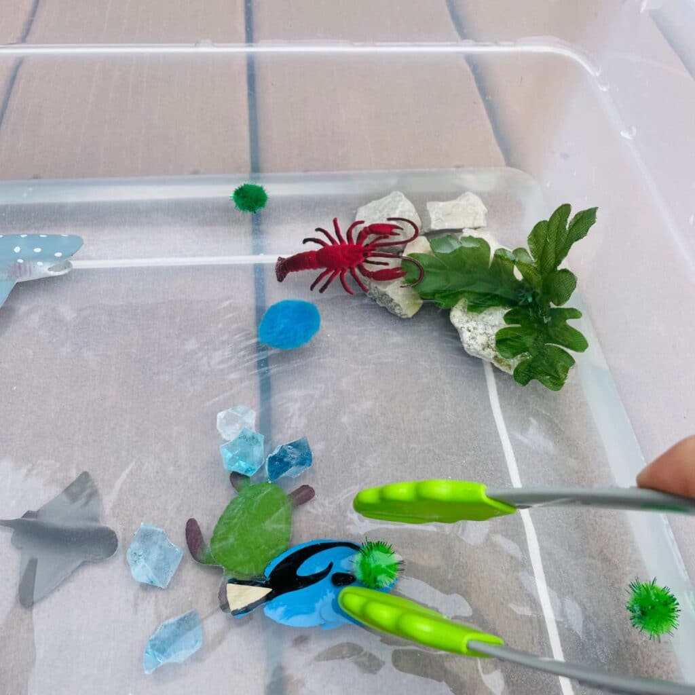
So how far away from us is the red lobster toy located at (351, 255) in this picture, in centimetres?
Estimated at 48.8 cm.
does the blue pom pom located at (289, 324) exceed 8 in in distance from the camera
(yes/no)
Yes.
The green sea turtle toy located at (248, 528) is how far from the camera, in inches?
The camera is 17.0 in from the green sea turtle toy located at (248, 528).
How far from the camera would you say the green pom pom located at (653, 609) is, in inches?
The green pom pom located at (653, 609) sits about 16.8 in away.
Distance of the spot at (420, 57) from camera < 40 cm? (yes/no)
No.
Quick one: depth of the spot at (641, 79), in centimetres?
Roughly 51.7 cm from the viewpoint.
